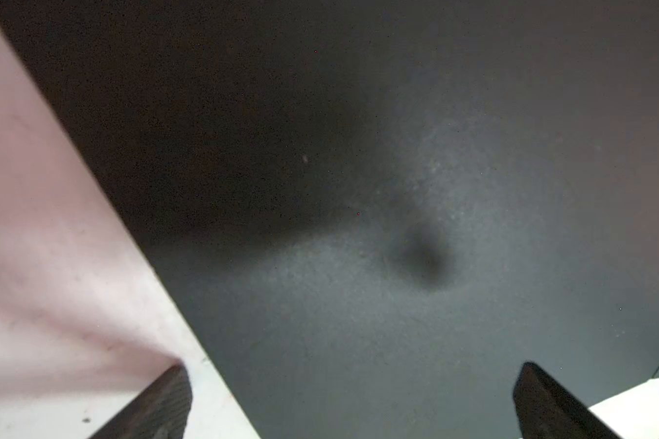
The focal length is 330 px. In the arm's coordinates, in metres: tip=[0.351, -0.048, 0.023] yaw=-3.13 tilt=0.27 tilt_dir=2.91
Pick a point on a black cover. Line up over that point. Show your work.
Black cover: at (382, 114)
Going straight down, the gripper lands at: (330, 343)
Gap right in the image ≈ 0.013 m
Gap up in the image ≈ 0.070 m
Image right, in the arm's axes = (cos(yaw), sin(yaw)) = (cos(-3.13), sin(-3.13)) = (-1.000, -0.012)
Image up, in the arm's axes = (-sin(yaw), cos(yaw)) = (0.012, -1.000)
Move = gap right * image right + gap up * image up = 0.013 * (-1.000, -0.012) + 0.070 * (0.012, -1.000) = (-0.012, -0.070) m
Goal = tip + move = (0.351, -0.048) + (-0.012, -0.070) = (0.339, -0.118) m
Distance to move = sqrt((-0.012)^2 + (-0.070)^2) = 0.071 m
Lined up already (within 0.02 m)? 0.071 >= 0.02, so no
